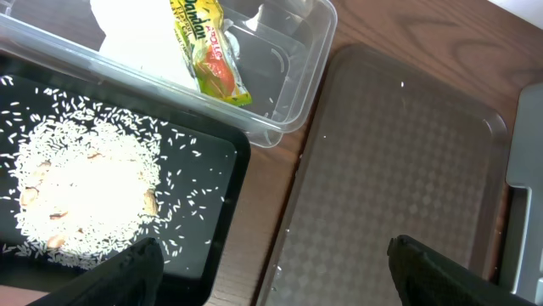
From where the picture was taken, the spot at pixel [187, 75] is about 28.2 centimetres away.
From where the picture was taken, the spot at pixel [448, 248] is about 37.8 centimetres away.
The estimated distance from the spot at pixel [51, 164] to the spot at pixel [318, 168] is 28.7 centimetres.
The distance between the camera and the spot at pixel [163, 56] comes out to 27.9 centimetres.
